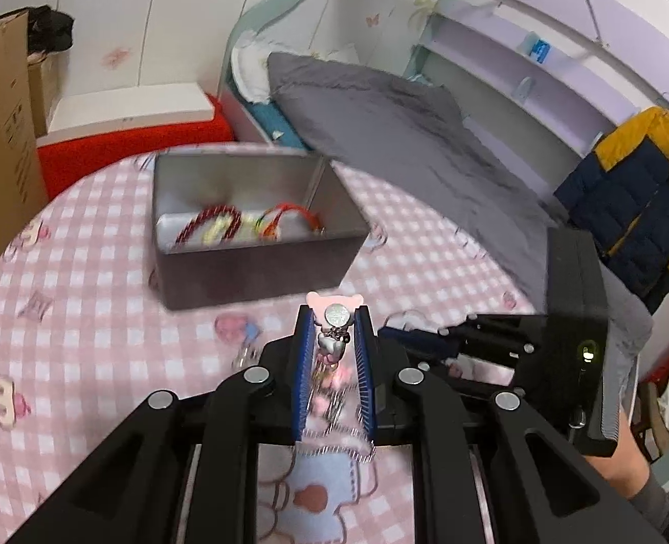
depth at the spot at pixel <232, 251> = 170 mm
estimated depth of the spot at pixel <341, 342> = 121 mm
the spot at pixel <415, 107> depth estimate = 1253 mm
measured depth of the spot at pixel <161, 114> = 864 mm
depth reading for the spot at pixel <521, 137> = 1285 mm
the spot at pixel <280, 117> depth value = 980 mm
